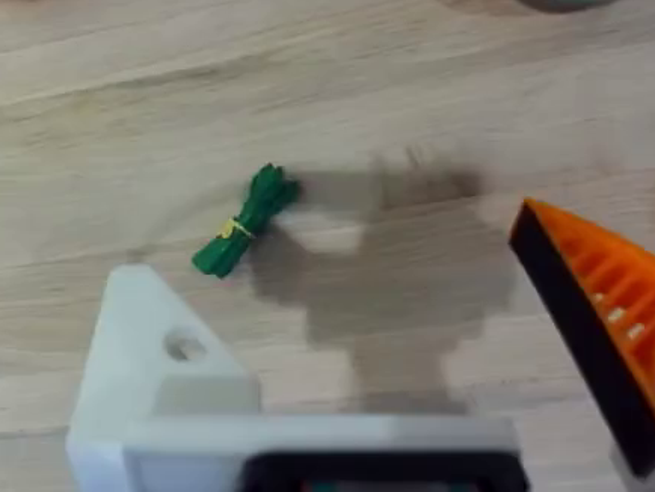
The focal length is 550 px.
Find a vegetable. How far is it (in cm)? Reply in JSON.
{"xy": [245, 221], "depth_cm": 42.9}
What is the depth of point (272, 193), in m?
0.432
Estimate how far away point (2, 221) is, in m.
0.478
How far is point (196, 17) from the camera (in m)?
0.476
